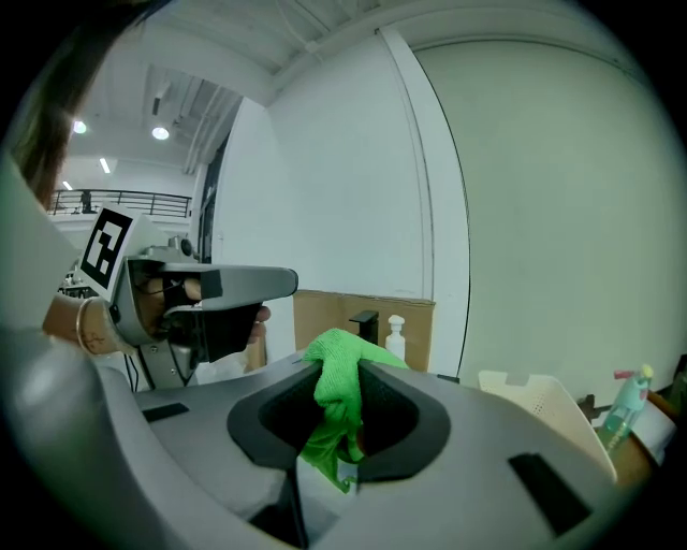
**Which is closer to the camera if you compare the towel at [335, 397] and point [488, 254]?**
Going with the towel at [335, 397].

**Where along the depth axis is point [316, 213], counting from the camera? Round it.**
I'd say 69 cm.

**Tell me the distance between point [316, 213] and point [394, 352]. Round it.**
~62 cm

**If you measured from the camera, how much farther would point [295, 219] be than point [419, 250]? Round it.**
Around 31 cm deeper.

**What depth would a depth sensor at the camera report for point [381, 255]? Round it.**
I'd estimate 53 cm.

**Is point [394, 352] more in the foreground than point [320, 263]?**
Yes

**Between the towel at [335, 397] and point [488, 254], how far is it? Round it.**
The distance is about 68 cm.

